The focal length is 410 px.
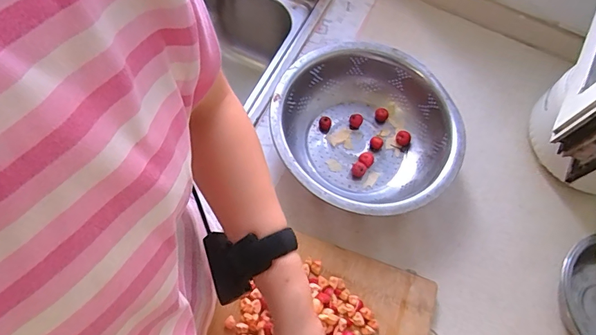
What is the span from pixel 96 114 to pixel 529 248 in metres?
0.62

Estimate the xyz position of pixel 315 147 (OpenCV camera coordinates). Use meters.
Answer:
(0.028, -0.031, 0.635)

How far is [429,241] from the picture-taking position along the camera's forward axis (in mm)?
592

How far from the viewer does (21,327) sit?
193 mm

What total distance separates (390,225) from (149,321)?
411 mm

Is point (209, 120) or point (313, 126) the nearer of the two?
point (209, 120)

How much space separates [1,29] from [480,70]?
0.75 meters

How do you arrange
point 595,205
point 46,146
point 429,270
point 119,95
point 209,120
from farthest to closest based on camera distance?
point 595,205 → point 429,270 → point 209,120 → point 119,95 → point 46,146

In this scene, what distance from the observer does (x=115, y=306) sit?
22.1cm

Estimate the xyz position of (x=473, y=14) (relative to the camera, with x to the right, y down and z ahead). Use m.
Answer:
(0.330, -0.287, 0.762)

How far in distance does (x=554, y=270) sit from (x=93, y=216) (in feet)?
2.04

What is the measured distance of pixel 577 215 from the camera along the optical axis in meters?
0.62

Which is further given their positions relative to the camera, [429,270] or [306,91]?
[306,91]

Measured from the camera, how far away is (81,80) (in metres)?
0.19

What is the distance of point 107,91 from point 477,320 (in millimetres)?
547

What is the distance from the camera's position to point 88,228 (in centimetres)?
20.3

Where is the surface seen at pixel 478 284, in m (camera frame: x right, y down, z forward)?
(0.256, 0.165, 0.574)

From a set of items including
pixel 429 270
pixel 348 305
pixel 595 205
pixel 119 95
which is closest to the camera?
pixel 119 95

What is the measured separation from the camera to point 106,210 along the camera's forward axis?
207 millimetres

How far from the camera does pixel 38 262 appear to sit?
19.0 centimetres

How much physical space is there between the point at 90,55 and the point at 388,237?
48.1cm

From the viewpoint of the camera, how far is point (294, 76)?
0.59 metres

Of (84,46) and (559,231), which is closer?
(84,46)
